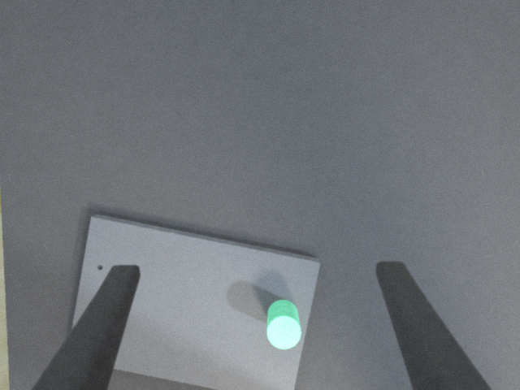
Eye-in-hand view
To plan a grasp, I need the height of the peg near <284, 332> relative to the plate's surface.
approx. 1.8 inches

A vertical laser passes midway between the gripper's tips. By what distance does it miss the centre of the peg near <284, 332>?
approx. 4.6 inches

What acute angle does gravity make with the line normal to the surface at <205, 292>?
approx. 0°

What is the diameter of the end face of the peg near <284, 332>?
approx. 1.1 inches

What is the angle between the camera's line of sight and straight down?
approx. 4°

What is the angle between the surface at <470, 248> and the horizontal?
approx. 0°

